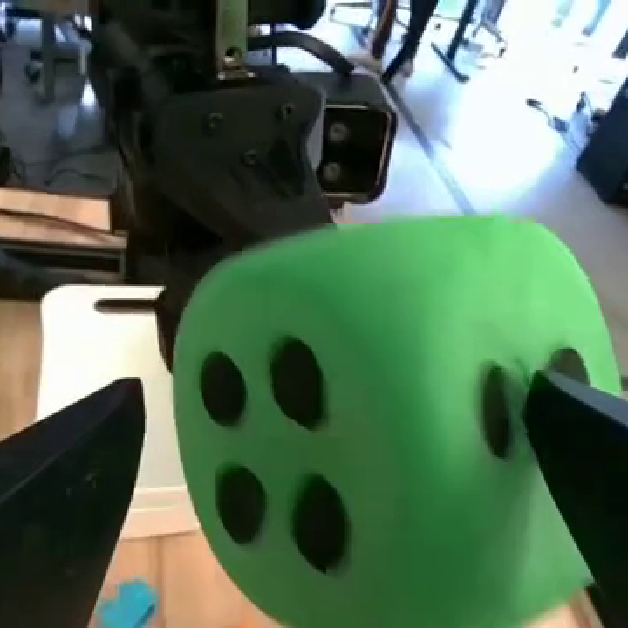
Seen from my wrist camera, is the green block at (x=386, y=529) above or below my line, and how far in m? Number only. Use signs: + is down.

0.01

